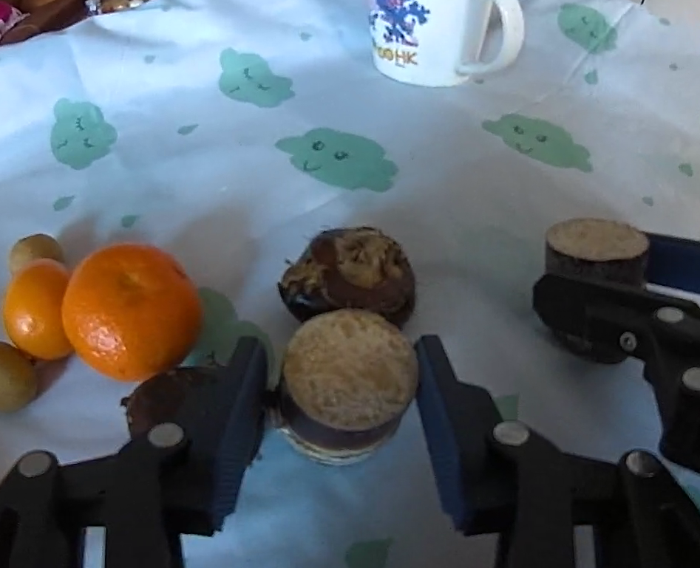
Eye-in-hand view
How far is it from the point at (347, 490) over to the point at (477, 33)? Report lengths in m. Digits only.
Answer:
0.26
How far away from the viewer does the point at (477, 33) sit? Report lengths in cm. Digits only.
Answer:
24
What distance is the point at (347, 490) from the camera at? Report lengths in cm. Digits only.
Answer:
12
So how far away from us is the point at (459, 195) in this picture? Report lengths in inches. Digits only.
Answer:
8
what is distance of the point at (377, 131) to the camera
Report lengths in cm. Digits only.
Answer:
24
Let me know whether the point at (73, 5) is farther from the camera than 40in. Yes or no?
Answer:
yes
